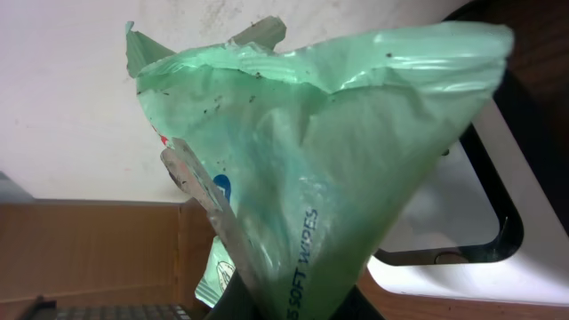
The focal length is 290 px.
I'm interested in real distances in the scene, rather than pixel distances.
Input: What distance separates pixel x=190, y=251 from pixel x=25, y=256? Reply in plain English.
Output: The Euclidean distance from pixel x=190, y=251 to pixel x=25, y=256 measures 39.2 centimeters.
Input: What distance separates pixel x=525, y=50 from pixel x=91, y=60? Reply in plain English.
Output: The Euclidean distance from pixel x=525, y=50 to pixel x=91, y=60 measures 28.2 centimeters.
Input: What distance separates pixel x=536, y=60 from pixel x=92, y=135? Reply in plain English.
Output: The Euclidean distance from pixel x=536, y=60 to pixel x=92, y=135 measures 42.4 centimeters.
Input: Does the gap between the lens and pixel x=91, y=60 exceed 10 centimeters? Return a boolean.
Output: True
